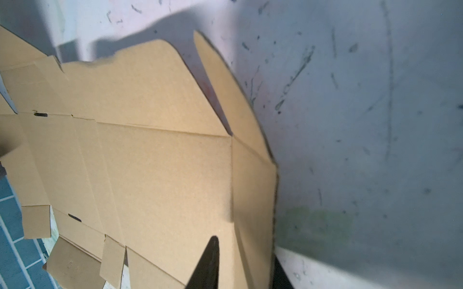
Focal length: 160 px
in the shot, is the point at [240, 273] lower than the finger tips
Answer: yes
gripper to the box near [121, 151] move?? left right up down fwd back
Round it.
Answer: left: 10 cm, then up: 2 cm, then forward: 6 cm
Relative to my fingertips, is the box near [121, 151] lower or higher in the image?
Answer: higher
